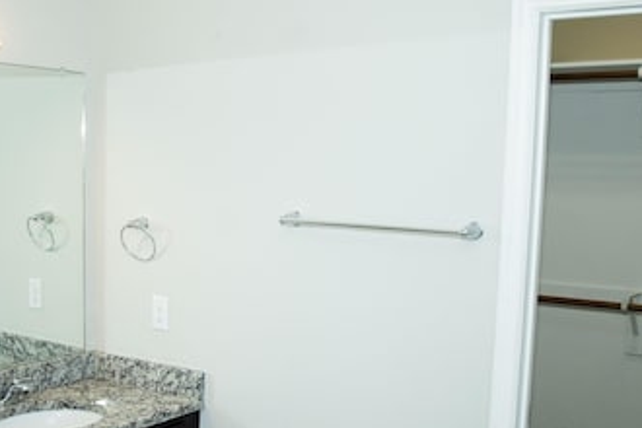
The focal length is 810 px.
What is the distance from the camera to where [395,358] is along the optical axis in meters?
2.43

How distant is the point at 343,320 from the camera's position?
252 centimetres

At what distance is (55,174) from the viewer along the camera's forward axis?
291cm

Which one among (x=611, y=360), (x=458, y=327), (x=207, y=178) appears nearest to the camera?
(x=458, y=327)

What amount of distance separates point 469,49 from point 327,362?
1023mm

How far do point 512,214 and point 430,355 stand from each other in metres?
0.47

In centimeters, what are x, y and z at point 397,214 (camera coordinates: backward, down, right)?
(-243, 1, 22)

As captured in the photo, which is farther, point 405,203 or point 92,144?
point 92,144

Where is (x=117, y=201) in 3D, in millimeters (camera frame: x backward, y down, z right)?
(-2987, -47, -756)

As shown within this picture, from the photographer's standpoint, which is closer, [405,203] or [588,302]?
[405,203]

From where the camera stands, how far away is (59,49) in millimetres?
2897

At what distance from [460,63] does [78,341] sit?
1696 millimetres

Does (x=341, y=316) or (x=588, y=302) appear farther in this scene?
(x=588, y=302)

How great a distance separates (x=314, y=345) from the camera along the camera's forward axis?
2577 millimetres

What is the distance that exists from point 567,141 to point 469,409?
2123mm

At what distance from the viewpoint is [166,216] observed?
2.87 meters

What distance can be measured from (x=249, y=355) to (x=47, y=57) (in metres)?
1.27

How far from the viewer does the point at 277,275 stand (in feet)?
8.67

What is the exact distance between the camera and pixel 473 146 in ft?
7.60

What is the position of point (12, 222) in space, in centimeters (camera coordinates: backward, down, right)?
(-280, 3, -109)

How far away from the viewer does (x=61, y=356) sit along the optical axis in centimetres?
290

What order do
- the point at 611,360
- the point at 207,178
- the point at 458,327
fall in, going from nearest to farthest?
the point at 458,327 → the point at 207,178 → the point at 611,360

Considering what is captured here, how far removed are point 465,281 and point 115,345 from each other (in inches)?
55.2
